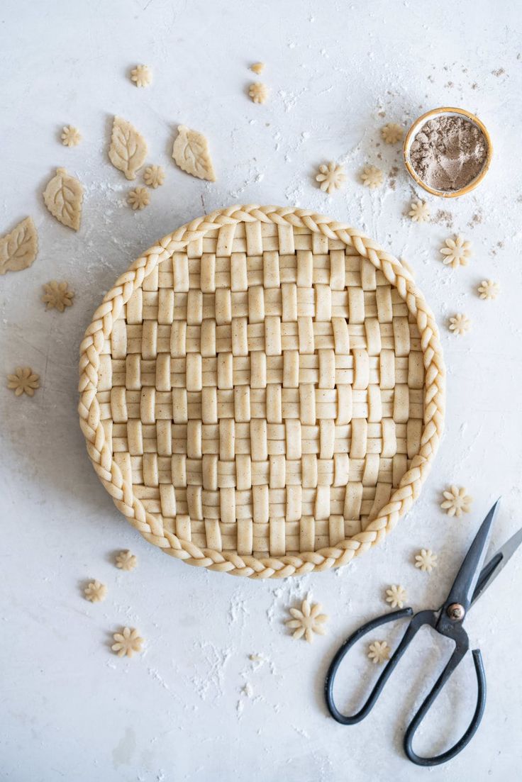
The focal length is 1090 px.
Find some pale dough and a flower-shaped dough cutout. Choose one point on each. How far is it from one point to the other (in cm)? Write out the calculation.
Pale dough: pixel (127, 148), depth ≈ 78.5 cm
Flower-shaped dough cutout: pixel (307, 621), depth ≈ 77.3 cm
Offset across the image ≈ 36.1 cm
Depth offset = 78.5 - 77.3 = 1.2 cm
Total distance = sqrt(offset across the image^2 + depth offset^2) = sqrt(36.1^2 + 1.2^2) = 36.1 cm
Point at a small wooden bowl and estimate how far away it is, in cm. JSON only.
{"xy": [416, 130], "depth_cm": 76.1}
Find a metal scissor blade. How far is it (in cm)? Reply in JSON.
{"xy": [471, 564], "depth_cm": 74.8}
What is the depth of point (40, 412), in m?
0.788
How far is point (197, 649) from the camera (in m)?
0.779
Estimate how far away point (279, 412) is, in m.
0.732
